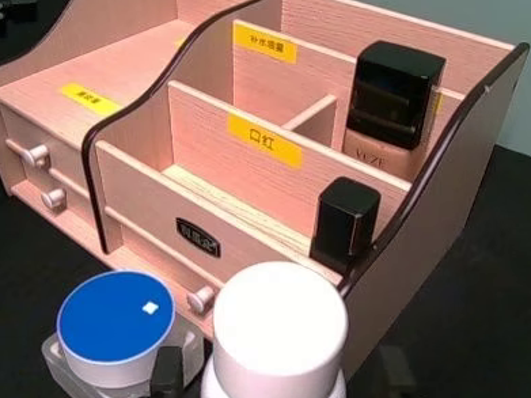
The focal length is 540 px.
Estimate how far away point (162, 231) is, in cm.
28.9
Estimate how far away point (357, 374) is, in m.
0.286
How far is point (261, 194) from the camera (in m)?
0.308
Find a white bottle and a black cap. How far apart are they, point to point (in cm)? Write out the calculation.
White bottle: at (275, 385), depth: about 13.0 cm
Black cap: at (395, 76), depth: about 24.7 cm
Gap across the image: about 11.8 cm
Depth gap = 24.7 - 13.0 = 11.7 cm
Straight-line distance = sqrt(gap across the image^2 + depth gap^2) = sqrt(11.8^2 + 11.7^2) = 16.6 cm
